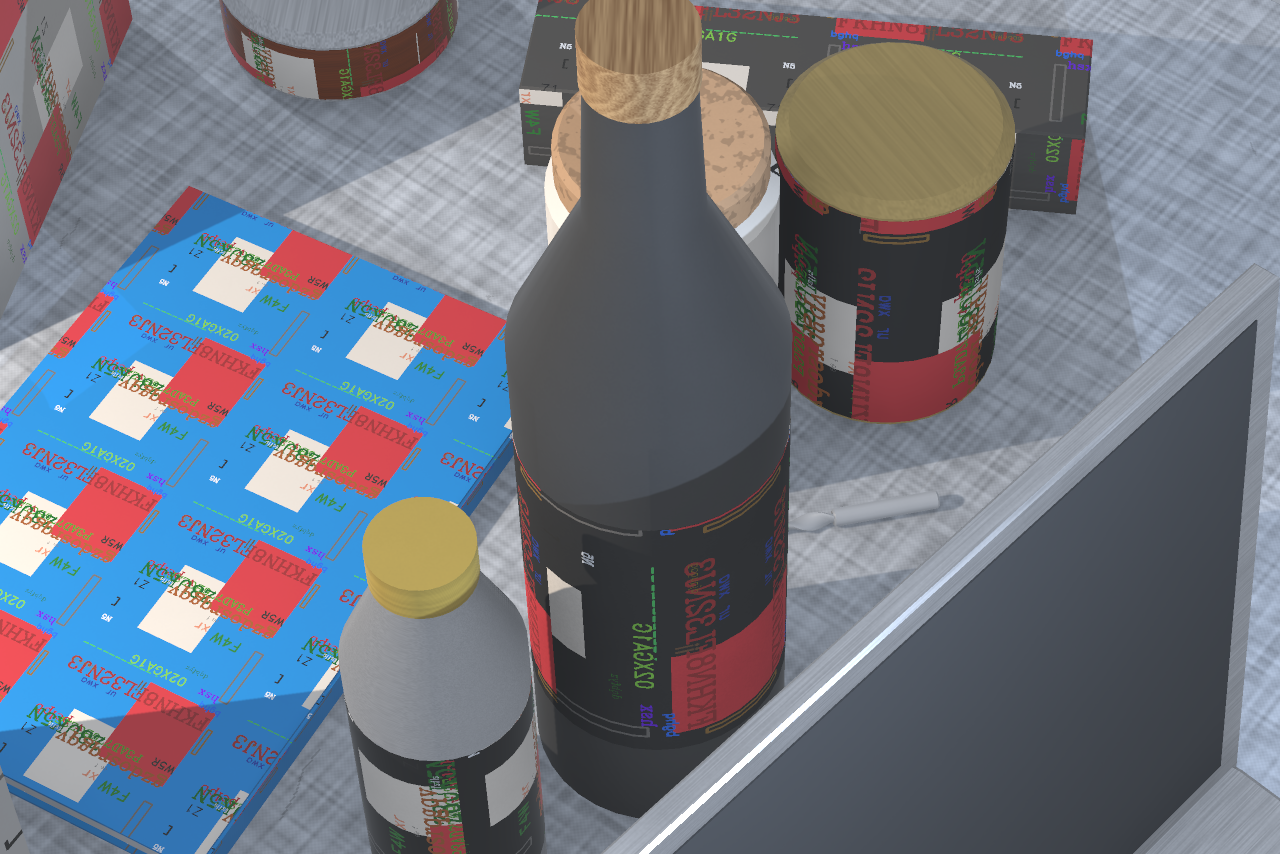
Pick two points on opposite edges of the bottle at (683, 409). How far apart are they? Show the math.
Physical span ≈ 7.4 cm
Endpoints: (510, 409), (790, 409)
Span in pixels = 790 - 510 = 280 px
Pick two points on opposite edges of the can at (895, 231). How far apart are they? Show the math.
Physical span ≈ 12.6 cm
Endpoints: (895, 42), (895, 423)
Span in pixels = 423 - 42 = 381 px
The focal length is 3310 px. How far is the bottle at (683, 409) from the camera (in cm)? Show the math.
Distance = focal length * physical span / span in pixels = 3310 * 7.4 / 280 = 87.5 cm
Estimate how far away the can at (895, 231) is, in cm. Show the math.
Distance = focal length * physical span / span in pixels = 3310 * 12.6 / 381 = 109.5 cm
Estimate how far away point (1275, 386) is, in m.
1.091
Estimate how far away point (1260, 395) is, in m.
0.860
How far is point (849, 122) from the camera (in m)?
1.018
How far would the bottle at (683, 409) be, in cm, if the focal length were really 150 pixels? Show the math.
Distance = focal length * physical span / span in pixels = 150 * 7.4 / 280 = 4.0 cm
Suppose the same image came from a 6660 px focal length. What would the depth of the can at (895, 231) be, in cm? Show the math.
Distance = focal length * physical span / span in pixels = 6660 * 12.6 / 381 = 220.3 cm
